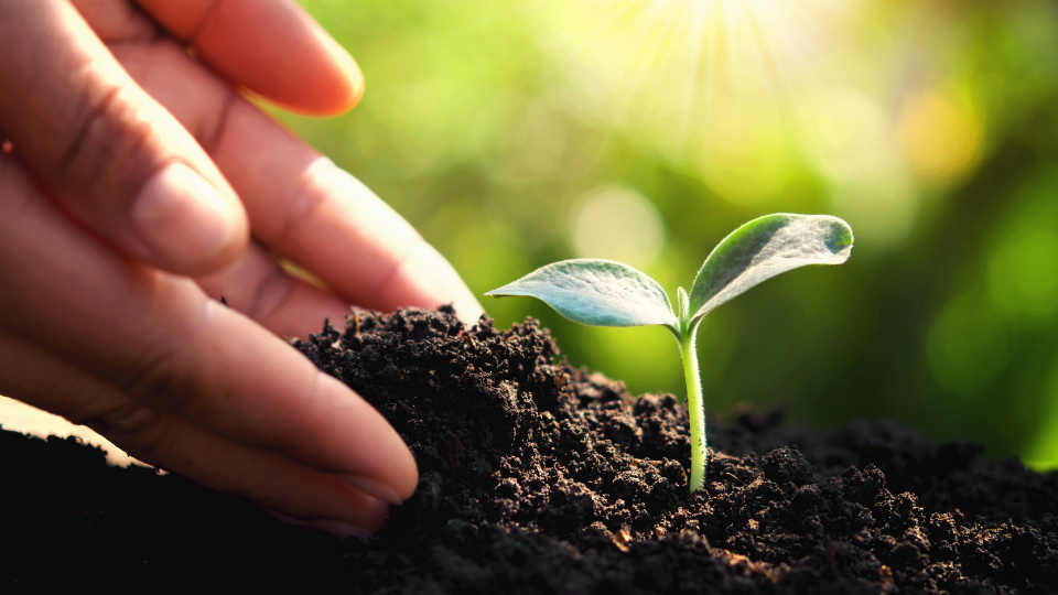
Q: Could you estimate how far the green leaf at (595, 293) is from the camera? Measure in centimetres. A rough figure will do. Just the number.
A: 16
Q: Depth to the small green sprout, please. Measure in centimetres. A rough figure will do. Just the number.
A: 16
Q: What is the length of the plant stem at (694, 407) at its widest or tallest, whichever is longer? Measure in centimetres. A rough figure will do. Just the number.
A: 3
